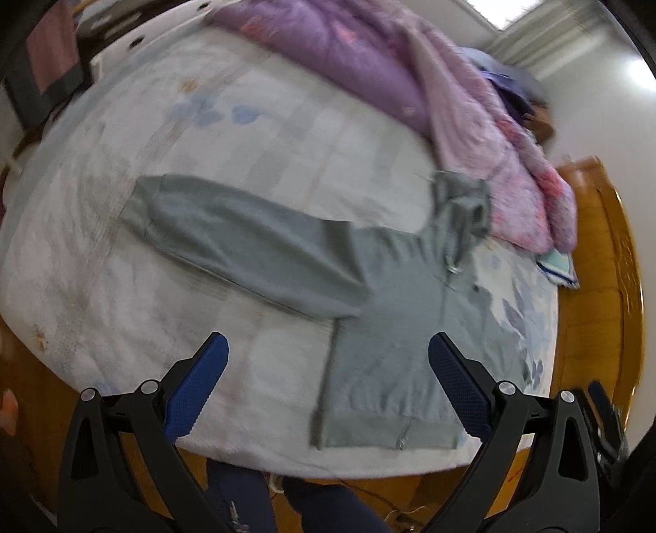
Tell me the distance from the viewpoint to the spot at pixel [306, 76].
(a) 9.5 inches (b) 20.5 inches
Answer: (b)
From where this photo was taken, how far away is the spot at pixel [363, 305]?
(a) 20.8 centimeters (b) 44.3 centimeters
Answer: (b)
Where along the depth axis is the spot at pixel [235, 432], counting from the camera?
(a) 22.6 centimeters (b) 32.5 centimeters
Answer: (b)
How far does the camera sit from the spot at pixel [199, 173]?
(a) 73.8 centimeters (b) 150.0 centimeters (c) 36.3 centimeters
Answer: (c)
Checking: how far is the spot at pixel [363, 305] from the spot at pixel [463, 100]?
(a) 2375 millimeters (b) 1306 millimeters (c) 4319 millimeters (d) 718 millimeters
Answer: (d)
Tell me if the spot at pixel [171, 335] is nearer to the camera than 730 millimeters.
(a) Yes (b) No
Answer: (a)
